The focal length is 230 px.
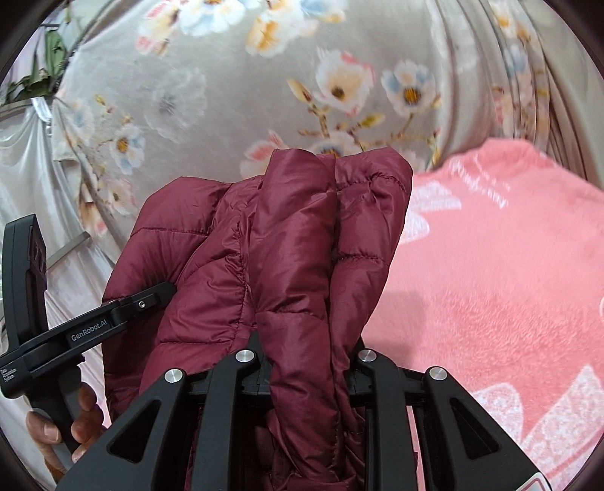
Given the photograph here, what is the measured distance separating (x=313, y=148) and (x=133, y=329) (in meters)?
0.578

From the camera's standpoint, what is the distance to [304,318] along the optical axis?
76 mm

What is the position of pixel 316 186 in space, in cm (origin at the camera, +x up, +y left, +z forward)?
(3.0, -0.6, 10.4)

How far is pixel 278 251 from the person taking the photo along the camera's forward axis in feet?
0.291

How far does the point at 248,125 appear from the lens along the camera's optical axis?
51.9 centimetres

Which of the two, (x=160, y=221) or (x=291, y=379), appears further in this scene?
(x=160, y=221)

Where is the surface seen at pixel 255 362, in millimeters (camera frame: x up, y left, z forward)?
(-39, 17, 76)

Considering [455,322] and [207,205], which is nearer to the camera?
[207,205]

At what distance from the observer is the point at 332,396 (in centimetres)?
6.5

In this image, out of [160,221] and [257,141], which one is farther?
[257,141]

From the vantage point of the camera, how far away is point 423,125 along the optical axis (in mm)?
522

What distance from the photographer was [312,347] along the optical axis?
0.232ft

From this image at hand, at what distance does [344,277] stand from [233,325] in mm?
68

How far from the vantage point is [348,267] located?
0.317 feet

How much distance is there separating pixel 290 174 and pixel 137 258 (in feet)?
0.451

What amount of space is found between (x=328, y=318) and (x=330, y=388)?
0.027 meters

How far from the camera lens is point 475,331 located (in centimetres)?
21.3

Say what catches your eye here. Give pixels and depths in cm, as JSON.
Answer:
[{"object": "jacket", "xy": [287, 234], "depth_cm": 9.1}, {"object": "pink blanket", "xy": [491, 264], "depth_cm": 26.9}]
